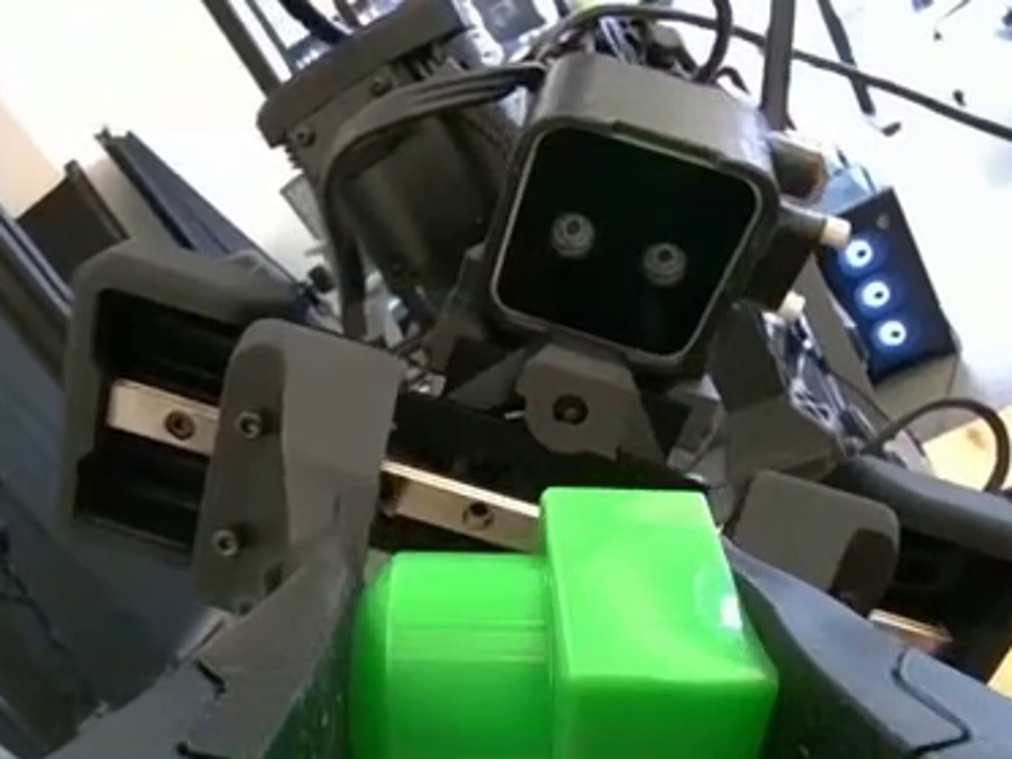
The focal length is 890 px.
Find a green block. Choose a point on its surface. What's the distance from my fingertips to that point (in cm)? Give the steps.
Where the fingertips would meet: pixel (541, 593), depth ≈ 10.9 cm
Green block: pixel (564, 676), depth ≈ 7.7 cm
Forward = object depth − fingertip depth = 7.7 − 10.9 = -3.2 cm
Right of the fingertips ≈ -0.1 cm
Down from the fingertips ≈ 0.2 cm
Straight-line distance = √(forward² + right² + down²) = √((-3.2)² + (-0.1)² + 0.2²) = 3.2 cm
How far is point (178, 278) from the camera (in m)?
0.157
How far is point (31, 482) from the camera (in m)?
2.946
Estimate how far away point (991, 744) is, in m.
0.060
